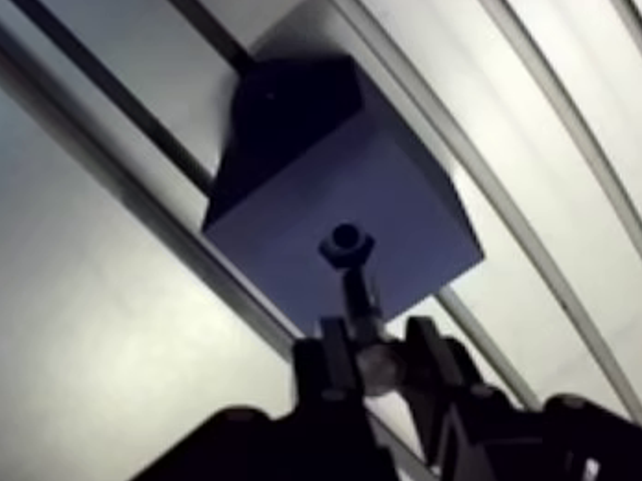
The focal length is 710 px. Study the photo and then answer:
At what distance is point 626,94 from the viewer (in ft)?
0.978

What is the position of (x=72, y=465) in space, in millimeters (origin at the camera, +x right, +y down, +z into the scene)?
(-148, 135, 392)

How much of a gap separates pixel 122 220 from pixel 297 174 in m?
0.108

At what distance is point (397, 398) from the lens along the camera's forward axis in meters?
0.381

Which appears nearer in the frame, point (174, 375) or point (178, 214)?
point (178, 214)

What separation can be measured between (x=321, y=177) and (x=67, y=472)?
0.895 feet

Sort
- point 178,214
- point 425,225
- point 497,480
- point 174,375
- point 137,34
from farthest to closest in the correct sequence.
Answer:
point 174,375, point 178,214, point 137,34, point 425,225, point 497,480

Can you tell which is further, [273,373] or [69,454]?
[69,454]

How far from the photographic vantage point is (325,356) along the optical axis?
0.157m

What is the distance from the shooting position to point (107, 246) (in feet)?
1.039

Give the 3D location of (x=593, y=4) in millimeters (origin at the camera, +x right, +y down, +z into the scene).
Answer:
(119, -102, 278)

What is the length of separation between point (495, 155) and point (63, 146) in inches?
7.51

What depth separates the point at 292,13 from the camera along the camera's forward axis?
280 mm

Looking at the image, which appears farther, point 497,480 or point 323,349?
point 323,349

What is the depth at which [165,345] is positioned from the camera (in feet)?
1.141

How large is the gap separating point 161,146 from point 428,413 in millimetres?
202

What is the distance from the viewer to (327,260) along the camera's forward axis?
0.839ft

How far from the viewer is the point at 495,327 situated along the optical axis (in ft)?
1.173

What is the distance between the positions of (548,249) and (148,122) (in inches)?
7.82

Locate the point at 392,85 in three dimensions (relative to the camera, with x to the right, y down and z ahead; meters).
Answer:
(0.031, -0.066, 0.297)

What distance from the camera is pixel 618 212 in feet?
1.095

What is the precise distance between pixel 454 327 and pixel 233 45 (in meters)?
0.177

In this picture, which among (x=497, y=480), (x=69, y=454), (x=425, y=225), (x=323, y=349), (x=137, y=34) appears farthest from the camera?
(x=69, y=454)
